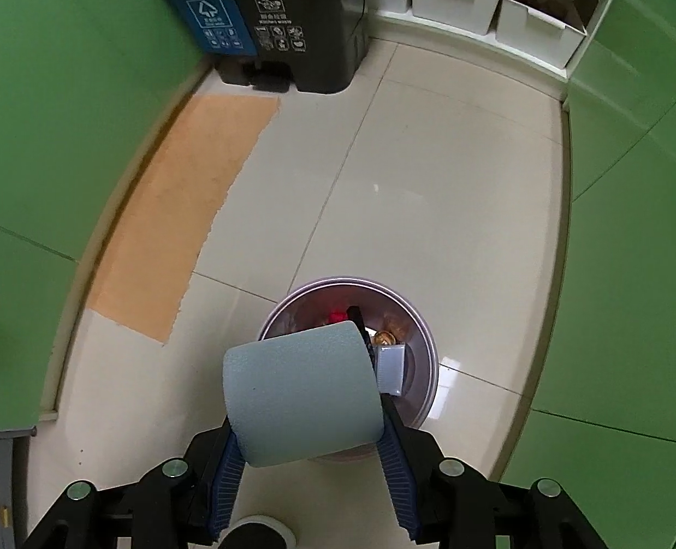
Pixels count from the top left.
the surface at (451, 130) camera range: 66 cm.
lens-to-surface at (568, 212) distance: 59 cm.
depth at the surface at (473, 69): 72 cm.
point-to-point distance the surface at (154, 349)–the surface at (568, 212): 91 cm.
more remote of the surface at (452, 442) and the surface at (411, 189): The surface at (411, 189).
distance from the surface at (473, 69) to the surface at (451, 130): 27 cm.
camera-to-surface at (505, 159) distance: 63 cm.
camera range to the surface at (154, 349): 59 cm.
